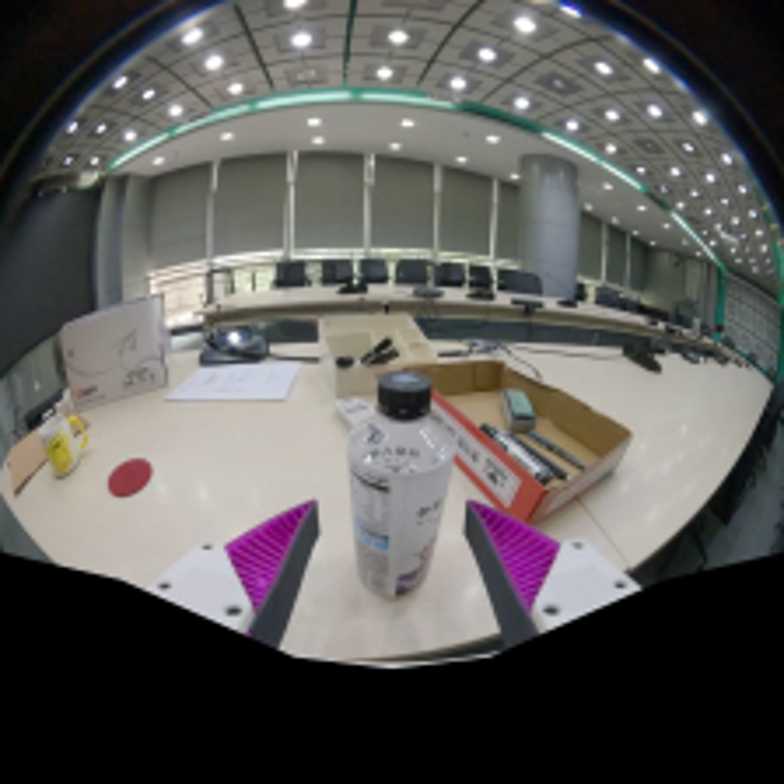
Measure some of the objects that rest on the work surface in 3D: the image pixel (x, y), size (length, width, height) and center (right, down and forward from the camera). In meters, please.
- white bottle: [400, 456], [0.061, 0.041, 0.189], [0.004, 0.087, 0.197] m

